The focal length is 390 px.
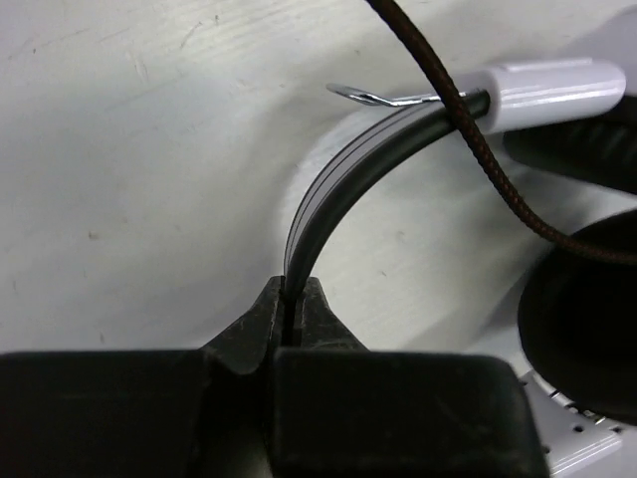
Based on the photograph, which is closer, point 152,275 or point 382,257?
point 152,275

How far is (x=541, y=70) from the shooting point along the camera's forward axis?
111mm

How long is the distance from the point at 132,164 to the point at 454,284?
0.16m

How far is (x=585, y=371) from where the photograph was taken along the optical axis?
0.16 metres

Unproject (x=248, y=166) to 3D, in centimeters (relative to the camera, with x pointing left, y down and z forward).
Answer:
(2.4, -2.9, 14.9)

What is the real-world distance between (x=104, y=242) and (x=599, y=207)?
248 millimetres

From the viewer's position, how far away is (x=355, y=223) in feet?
0.56

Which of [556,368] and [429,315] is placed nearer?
[556,368]

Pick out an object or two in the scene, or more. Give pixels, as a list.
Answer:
- cord (478,149)

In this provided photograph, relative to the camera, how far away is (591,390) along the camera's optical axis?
158 mm

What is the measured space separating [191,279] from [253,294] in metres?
0.03

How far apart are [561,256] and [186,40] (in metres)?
0.19

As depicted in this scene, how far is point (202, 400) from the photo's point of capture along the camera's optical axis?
0.125 ft

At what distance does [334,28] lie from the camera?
0.463 ft

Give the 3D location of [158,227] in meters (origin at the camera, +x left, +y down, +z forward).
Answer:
(0.057, -0.006, 0.147)

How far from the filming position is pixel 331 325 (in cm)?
9.5

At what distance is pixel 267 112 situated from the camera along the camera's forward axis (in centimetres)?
14.4

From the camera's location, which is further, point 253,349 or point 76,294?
point 76,294
